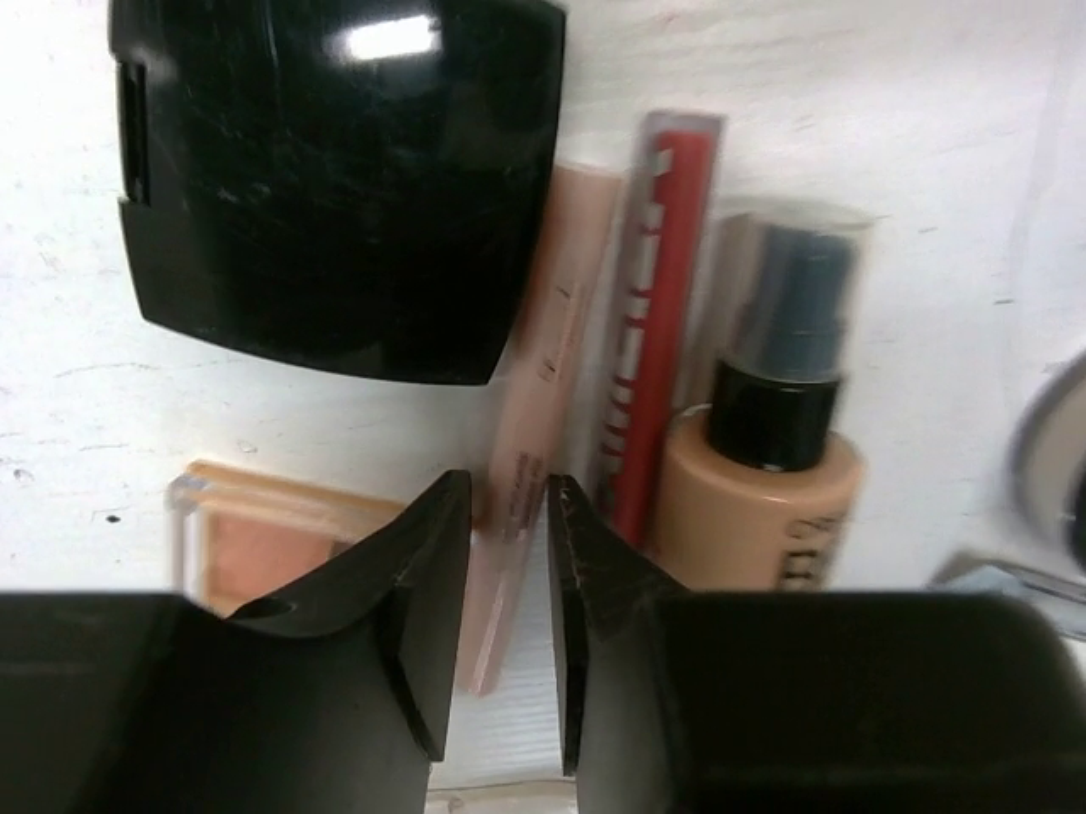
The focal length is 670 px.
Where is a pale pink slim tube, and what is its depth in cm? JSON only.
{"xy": [582, 199], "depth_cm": 11.4}
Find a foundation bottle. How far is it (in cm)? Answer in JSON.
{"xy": [759, 484], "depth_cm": 11.5}
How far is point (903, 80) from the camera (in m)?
0.11
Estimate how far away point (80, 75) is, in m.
0.11
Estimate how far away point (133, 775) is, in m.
0.04
